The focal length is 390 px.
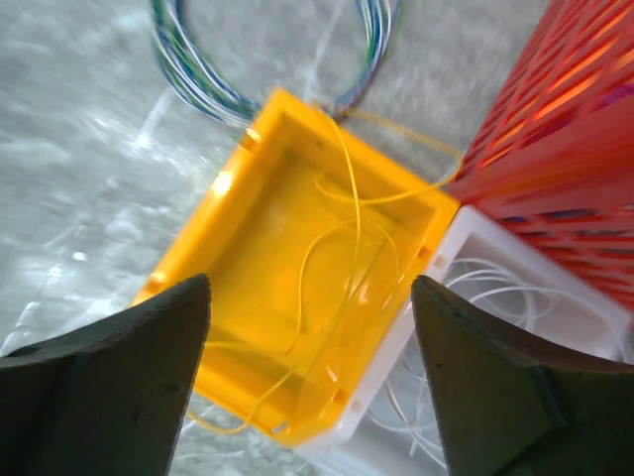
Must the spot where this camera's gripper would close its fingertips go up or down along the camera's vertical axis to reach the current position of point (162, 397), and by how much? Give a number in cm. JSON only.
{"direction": "down", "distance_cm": 2.6}

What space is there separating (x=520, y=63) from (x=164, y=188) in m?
0.272

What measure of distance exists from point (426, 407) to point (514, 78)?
0.794 feet

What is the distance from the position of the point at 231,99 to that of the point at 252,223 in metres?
0.090

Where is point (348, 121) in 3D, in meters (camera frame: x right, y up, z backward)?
(0.018, 0.085, -0.290)

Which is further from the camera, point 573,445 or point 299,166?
point 299,166

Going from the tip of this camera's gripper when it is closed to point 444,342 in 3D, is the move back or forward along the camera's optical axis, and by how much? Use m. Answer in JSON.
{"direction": "back", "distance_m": 0.035}

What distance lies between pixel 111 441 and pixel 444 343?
0.288 feet

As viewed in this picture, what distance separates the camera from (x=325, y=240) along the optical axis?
283mm

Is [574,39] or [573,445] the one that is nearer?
[573,445]

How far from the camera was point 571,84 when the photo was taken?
15.4cm

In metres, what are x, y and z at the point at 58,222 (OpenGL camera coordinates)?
(-0.184, 0.009, -0.267)

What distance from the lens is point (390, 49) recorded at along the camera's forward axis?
0.968 feet

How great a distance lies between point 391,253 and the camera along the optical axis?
256mm

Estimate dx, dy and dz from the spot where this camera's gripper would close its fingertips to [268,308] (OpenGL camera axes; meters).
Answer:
(-0.034, -0.034, -0.128)

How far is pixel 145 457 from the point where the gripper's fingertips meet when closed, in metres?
0.075

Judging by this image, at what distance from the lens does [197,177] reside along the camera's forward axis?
27.8 cm

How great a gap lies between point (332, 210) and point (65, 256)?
0.618ft

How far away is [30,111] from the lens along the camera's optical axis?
10.56 inches

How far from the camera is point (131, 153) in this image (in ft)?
0.899

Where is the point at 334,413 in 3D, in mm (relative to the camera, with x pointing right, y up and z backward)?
(5, -93, -204)

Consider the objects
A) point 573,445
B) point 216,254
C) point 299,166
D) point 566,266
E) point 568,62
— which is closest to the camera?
point 573,445

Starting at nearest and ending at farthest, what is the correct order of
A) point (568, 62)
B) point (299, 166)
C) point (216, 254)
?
point (568, 62)
point (216, 254)
point (299, 166)

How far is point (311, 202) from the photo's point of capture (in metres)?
0.283

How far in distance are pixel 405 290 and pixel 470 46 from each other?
0.695ft

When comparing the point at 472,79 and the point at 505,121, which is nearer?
the point at 505,121

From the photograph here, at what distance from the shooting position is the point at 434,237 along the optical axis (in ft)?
0.699
